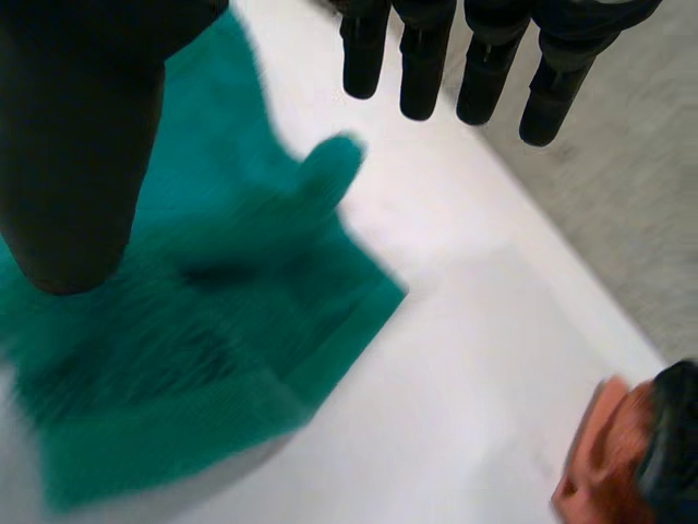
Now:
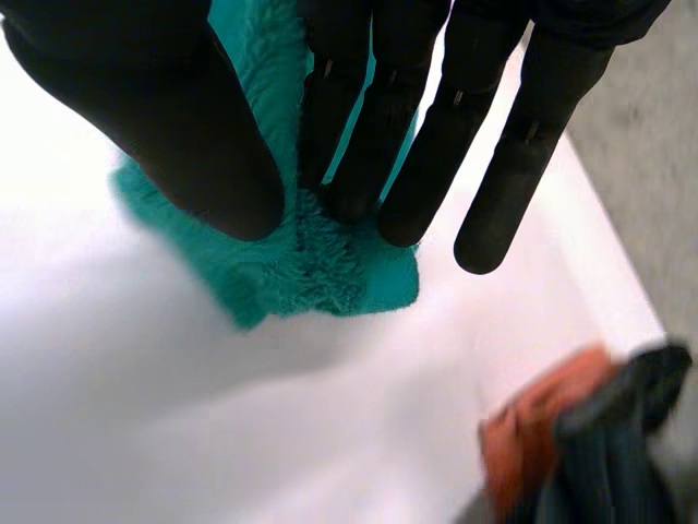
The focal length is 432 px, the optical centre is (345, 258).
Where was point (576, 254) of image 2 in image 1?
[555, 280]
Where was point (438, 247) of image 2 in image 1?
[454, 313]
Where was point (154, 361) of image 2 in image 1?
out of view
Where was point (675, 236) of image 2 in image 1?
[627, 241]
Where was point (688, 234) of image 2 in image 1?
[638, 237]
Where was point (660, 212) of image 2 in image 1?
[608, 223]
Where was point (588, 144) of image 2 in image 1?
[529, 174]
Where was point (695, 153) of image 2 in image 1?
[623, 167]
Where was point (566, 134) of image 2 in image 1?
[508, 169]
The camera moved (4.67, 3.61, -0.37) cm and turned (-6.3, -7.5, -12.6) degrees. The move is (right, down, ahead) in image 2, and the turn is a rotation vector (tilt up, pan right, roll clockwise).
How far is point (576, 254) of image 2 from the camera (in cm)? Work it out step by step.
Same point in image 1: (555, 280)
Lens distortion: small
With the camera's turn undone = (555, 280) rotated by (6.3, 7.5, 12.6) degrees = (623, 288)
Parallax in x = 623 - 576 = 47 px
Pixels from centre = 623 - 345 = 278 px
Depth = (focal length × move right - pixels from centre × move ahead) / parallax = (432 × 4.67 - 278 × (-0.37)) / 47 = (2017.44 - (-102.86)) / 47 = 2120.3 / 47 = 45.1 cm
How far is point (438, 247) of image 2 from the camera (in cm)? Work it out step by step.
Same point in image 1: (454, 313)
Lens distortion: small
With the camera's turn undone = (454, 313) rotated by (6.3, 7.5, 12.6) degrees = (504, 296)
Parallax in x = 504 - 438 = 66 px
Pixels from centre = 504 - 345 = 159 px
Depth = (focal length × move right - pixels from centre × move ahead) / parallax = (432 × 4.67 - 159 × (-0.37)) / 66 = (2017.44 - (-58.83)) / 66 = 2076.27 / 66 = 31.5 cm
